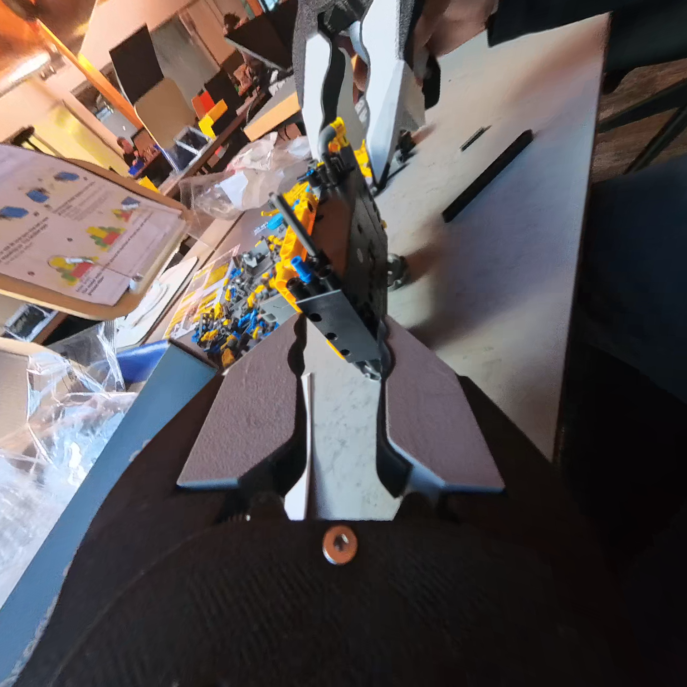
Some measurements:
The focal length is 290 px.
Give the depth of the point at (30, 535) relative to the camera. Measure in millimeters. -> 266 mm
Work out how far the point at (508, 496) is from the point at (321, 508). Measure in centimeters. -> 13.3 cm
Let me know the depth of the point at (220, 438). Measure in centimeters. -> 7.3 cm
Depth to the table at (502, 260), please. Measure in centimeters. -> 19.6 cm
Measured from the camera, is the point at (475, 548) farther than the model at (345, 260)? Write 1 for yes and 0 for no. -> 0
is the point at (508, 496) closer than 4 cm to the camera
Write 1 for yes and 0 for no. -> 0
